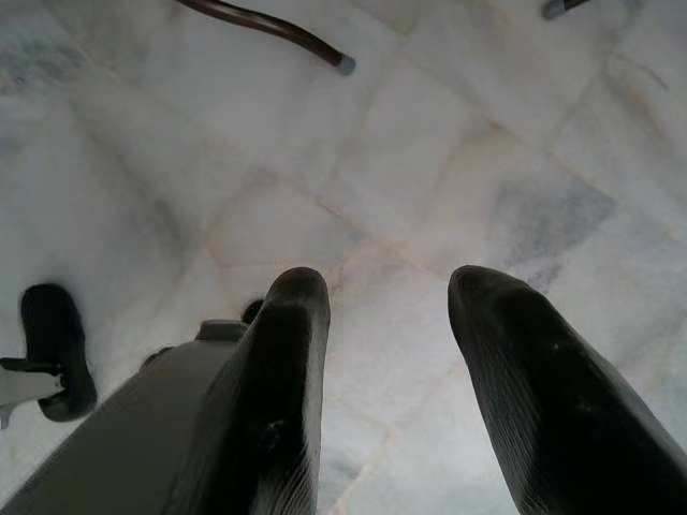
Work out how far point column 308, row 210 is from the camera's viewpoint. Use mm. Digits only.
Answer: 650
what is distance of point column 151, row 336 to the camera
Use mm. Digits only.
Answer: 630
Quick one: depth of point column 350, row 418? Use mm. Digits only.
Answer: 635
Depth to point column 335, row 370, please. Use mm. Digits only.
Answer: 638
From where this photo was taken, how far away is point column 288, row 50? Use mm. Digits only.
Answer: 662
